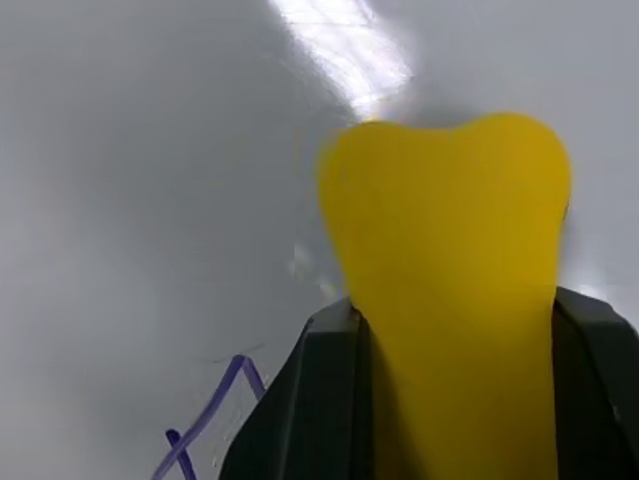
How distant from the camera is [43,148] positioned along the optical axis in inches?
4.90

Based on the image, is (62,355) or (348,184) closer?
(348,184)

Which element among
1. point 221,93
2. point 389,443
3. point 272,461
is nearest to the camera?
point 272,461

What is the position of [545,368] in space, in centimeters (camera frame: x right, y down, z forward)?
(3.1, 1.8, 8.4)

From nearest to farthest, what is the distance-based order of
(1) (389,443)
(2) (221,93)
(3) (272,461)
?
(3) (272,461), (1) (389,443), (2) (221,93)

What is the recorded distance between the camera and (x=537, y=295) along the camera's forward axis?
0.279 ft

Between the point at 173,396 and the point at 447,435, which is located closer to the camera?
the point at 447,435

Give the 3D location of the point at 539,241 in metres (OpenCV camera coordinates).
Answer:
(0.030, 0.000, 0.086)

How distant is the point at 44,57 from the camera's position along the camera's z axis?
0.409 ft

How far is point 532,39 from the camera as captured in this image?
111 millimetres

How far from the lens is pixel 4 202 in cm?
12.6

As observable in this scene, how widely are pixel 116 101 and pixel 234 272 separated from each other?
3.8 centimetres

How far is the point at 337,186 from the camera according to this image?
8.9cm

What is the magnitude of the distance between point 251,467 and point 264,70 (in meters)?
0.076

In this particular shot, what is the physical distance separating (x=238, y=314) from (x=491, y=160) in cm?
5.6

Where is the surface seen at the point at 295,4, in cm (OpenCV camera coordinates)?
(-0.4, -4.3, 11.8)

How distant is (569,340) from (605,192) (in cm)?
4.2

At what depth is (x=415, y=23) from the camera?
11.4 cm

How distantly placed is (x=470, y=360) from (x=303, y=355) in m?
0.024

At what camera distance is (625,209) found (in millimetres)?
108

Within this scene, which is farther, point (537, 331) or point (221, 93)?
point (221, 93)

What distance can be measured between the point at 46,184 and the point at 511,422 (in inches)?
3.66

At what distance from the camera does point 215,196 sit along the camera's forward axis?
120 mm
